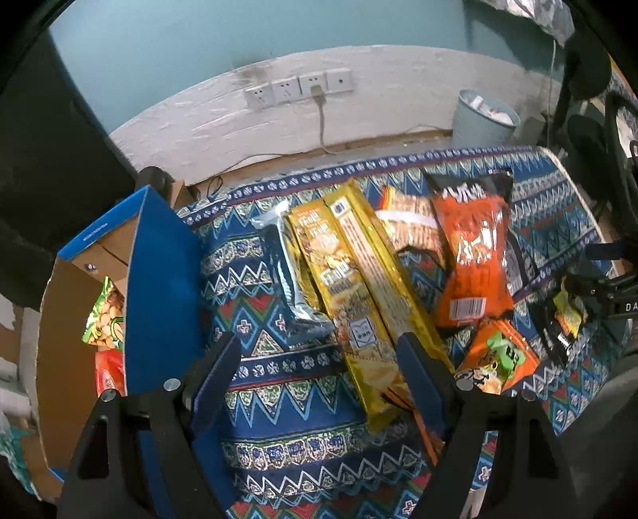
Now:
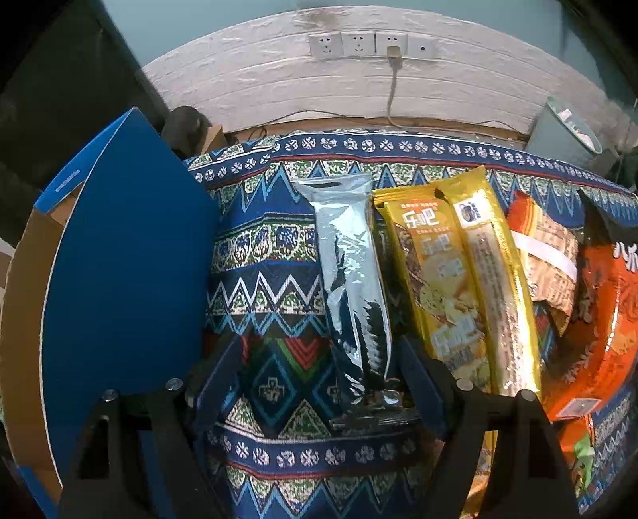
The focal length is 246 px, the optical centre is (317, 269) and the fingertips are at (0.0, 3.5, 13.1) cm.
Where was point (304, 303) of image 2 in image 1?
[255, 278]
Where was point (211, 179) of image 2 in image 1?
[191, 223]
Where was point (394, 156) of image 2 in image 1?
[299, 187]
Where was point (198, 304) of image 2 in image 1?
[195, 298]
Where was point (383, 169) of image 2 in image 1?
[293, 196]
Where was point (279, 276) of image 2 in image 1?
[240, 267]
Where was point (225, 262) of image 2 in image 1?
[209, 269]
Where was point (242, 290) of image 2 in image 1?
[221, 280]
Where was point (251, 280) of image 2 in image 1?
[225, 273]
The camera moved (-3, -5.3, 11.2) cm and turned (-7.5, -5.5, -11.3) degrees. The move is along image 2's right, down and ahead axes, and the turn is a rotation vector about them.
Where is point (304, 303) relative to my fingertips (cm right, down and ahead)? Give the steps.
In image 1: (255, 278)
Lens distortion: small
With the camera's turn undone = (255, 278) rotated by (7.5, 5.5, 11.3) degrees = (282, 236)
Shift in y = 236 - 303 = -67 px
Pixels from centre = 236 - 269 = -33 px
Depth = (focal length * move down - pixels from centre * move ahead) / shift = (246 * (-5.3) - (-33) * 11.2) / (-67) = (-1303.8 - (-369.6)) / (-67) = -934.2 / (-67) = 13.9 cm
Right of the camera = (x - centre x) * depth / focal length = (304 - 317) * 13.9 / 246 = -0.7 cm
Down from the camera = (y - centre y) * depth / focal length = (303 - 269) * 13.9 / 246 = 1.9 cm
From the fingertips = (right, down, depth) - fingertips = (-0.7, 1.9, 13.9) - (0.0, 3.5, 13.1) = (-0.7, -1.6, 0.8) cm
Between the fingers? maybe
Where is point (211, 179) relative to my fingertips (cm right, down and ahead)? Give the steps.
In image 1: (191, 223)
Lens distortion: too large to triangulate
Depth: about 19.8 cm
Right of the camera: about -9.6 cm
Down from the camera: about -8.1 cm
From the fingertips = (right, down, depth) - fingertips = (-9.6, -8.1, 19.8) - (0.0, 3.5, 13.1) = (-9.6, -11.6, 6.7) cm
Between the fingers? no
